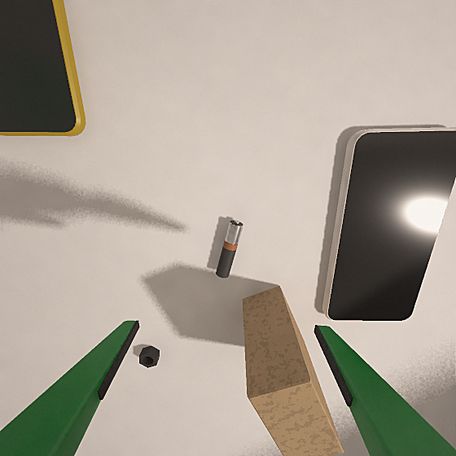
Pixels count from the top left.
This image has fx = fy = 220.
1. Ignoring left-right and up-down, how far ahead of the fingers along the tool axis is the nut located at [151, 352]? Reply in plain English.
0.070 m in the pointing direction.
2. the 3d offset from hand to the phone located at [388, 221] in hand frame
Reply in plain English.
0.109 m right, 0.029 m up and 0.066 m forward, gripper frame.
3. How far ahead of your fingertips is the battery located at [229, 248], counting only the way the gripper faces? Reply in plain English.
Roughly 0.066 m ahead of the tips.
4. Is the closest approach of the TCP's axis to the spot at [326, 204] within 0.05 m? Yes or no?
No
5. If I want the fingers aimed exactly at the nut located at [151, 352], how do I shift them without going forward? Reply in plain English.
Shift 0.070 m left and 0.099 m down.
